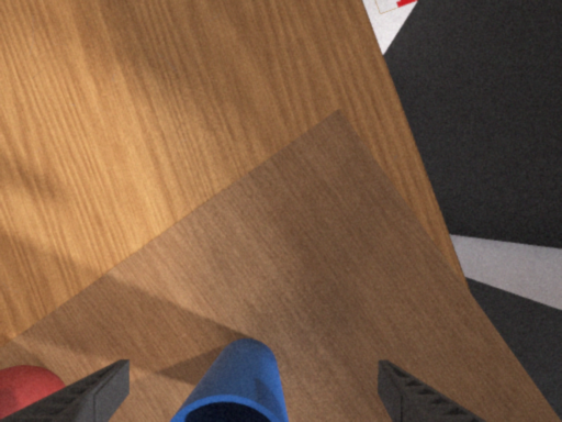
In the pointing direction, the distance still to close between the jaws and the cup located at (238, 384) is 0.027 m.
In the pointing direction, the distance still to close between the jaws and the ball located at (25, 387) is 0.075 m.
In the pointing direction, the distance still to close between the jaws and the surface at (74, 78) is 0.127 m.
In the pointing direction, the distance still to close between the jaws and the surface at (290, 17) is 0.127 m.
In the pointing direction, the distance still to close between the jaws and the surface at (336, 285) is 0.119 m.
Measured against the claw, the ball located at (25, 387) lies left.
